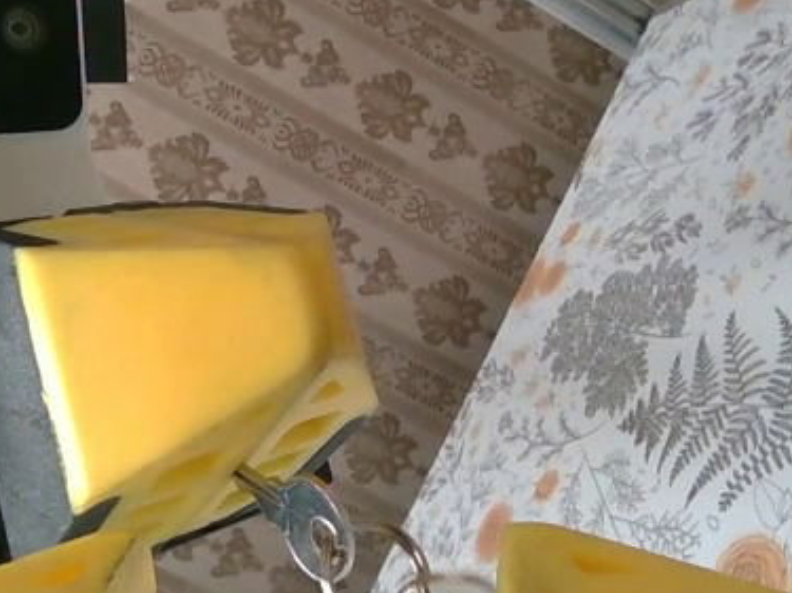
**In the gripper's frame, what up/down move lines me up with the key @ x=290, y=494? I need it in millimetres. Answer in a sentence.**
It's 23 millimetres down in the gripper's frame.

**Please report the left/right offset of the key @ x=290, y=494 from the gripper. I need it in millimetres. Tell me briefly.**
Around 5 millimetres left.

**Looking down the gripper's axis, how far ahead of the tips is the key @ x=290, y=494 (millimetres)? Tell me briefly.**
Something like 37 millimetres.

